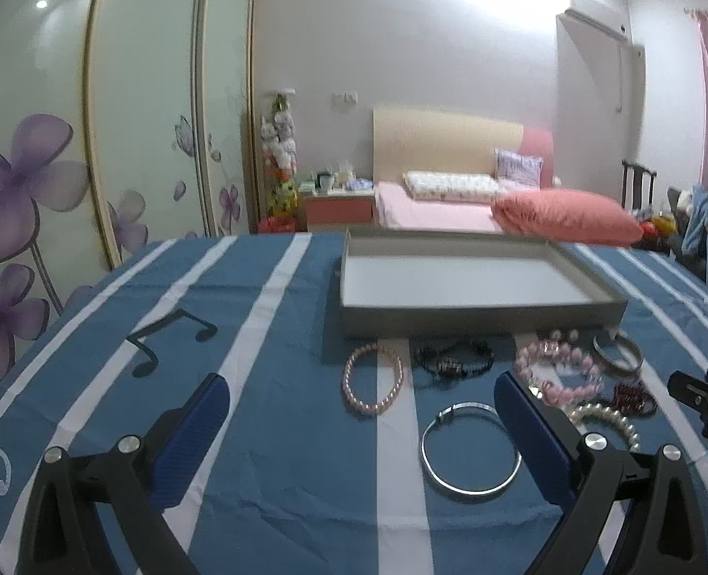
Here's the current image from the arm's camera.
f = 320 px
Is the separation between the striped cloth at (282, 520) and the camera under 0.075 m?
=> No.
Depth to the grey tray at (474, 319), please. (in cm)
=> Looks like 27 cm.
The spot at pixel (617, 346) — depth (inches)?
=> Maybe 10 in.
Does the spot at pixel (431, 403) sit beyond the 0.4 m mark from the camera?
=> No.
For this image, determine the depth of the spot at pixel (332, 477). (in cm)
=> 17 cm, roughly.
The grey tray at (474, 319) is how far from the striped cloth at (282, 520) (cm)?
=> The distance is about 22 cm.
